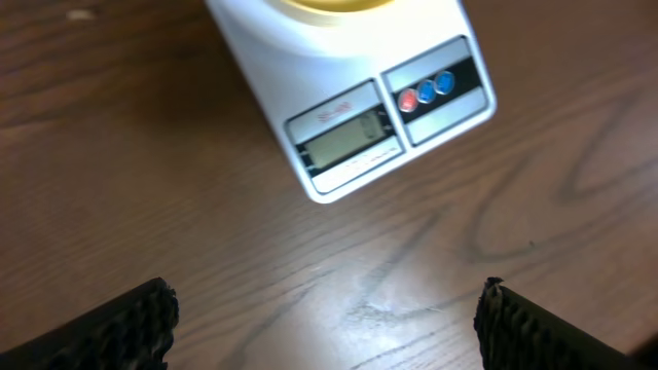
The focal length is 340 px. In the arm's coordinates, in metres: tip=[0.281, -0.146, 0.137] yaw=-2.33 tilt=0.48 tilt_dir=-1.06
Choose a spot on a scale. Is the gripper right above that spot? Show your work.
Scale: at (371, 85)
Spot straight below the gripper: (298, 232)
Error right in the picture ≈ 0.046 m
Error up in the picture ≈ 0.100 m
Picture right, in the arm's axes = (cos(yaw), sin(yaw)) = (cos(-2.33), sin(-2.33)) = (-0.688, -0.725)
Picture up, in the arm's axes = (-sin(yaw), cos(yaw)) = (0.725, -0.688)
Move = error right * picture right + error up * picture up = 0.046 * (-0.688, -0.725) + 0.100 * (0.725, -0.688) = (0.041, -0.102) m
New position = tip + move = (0.281, -0.146) + (0.041, -0.102) = (0.322, -0.248) m
Distance to move = sqrt(0.041^2 + (-0.102)^2) = 0.110 m
Lined up (within 0.02 m)? 0.110 >= 0.02, so no
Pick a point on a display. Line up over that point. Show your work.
Display: at (357, 133)
Spot straight below the gripper: (298, 232)
Error right in the picture ≈ 0.038 m
Error up in the picture ≈ 0.069 m
Picture right, in the arm's axes = (cos(yaw), sin(yaw)) = (cos(-2.33), sin(-2.33)) = (-0.688, -0.725)
Picture up, in the arm's axes = (-sin(yaw), cos(yaw)) = (0.725, -0.688)
Move = error right * picture right + error up * picture up = 0.038 * (-0.688, -0.725) + 0.069 * (0.725, -0.688) = (0.024, -0.075) m
New position = tip + move = (0.281, -0.146) + (0.024, -0.075) = (0.305, -0.221) m
Distance to move = sqrt(0.024^2 + (-0.075)^2) = 0.079 m
Lined up before moving (within 0.02 m)? 0.079 >= 0.02, so no
